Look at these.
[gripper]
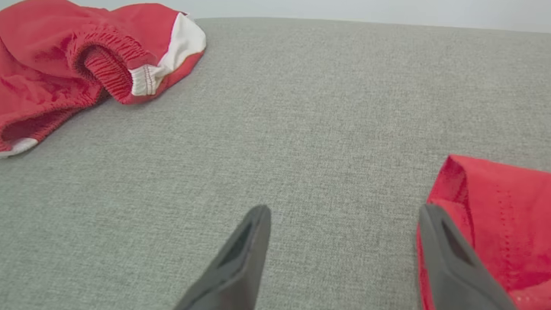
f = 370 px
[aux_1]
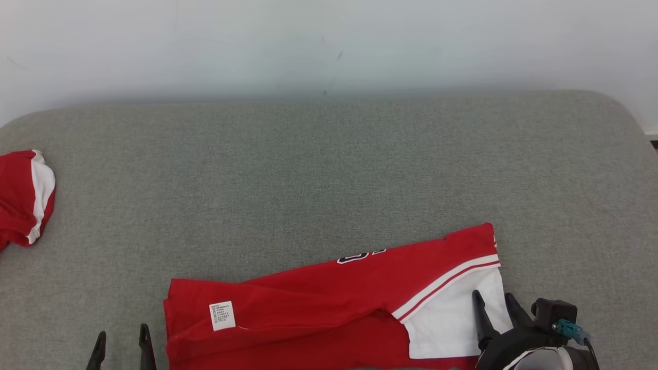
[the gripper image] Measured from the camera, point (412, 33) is 14.4 inches away.
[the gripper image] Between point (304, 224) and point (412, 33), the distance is 10.4 inches.
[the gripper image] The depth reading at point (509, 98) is 9.6 inches.
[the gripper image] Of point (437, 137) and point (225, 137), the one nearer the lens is point (437, 137).
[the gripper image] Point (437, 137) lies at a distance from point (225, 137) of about 5.3 inches.
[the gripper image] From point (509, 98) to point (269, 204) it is 7.2 inches.
